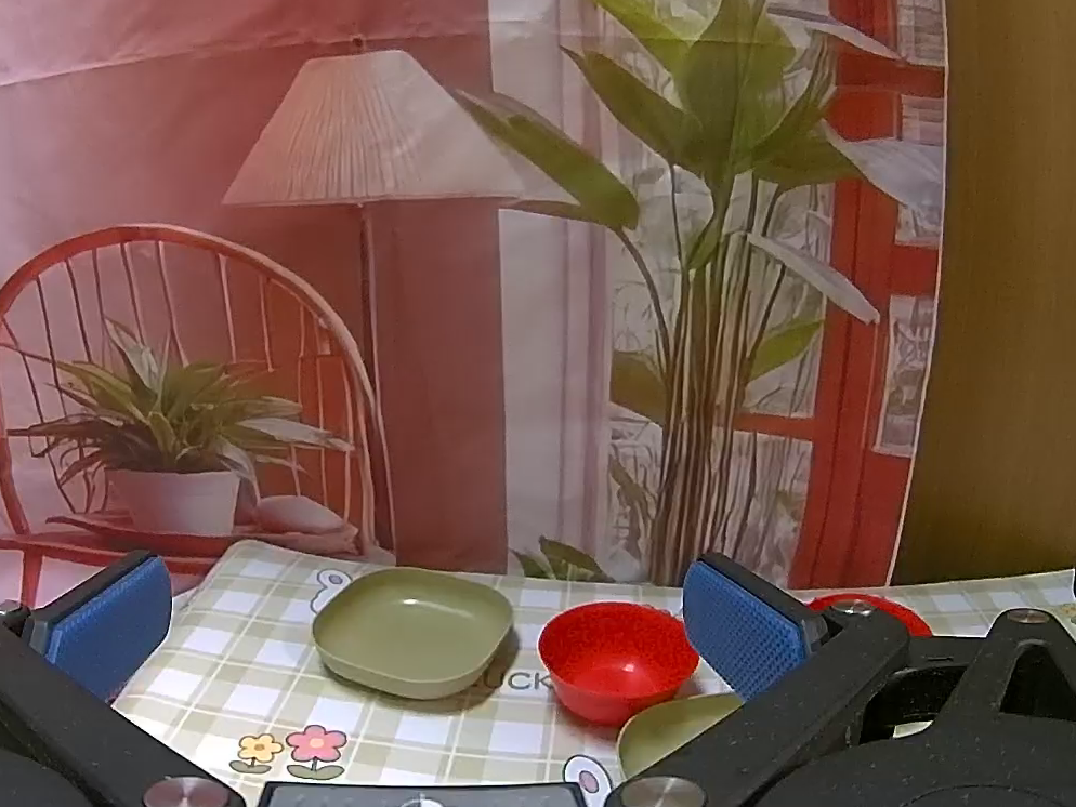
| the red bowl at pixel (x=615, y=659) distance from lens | 58.5 cm |
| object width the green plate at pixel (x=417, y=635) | 14.5 cm |
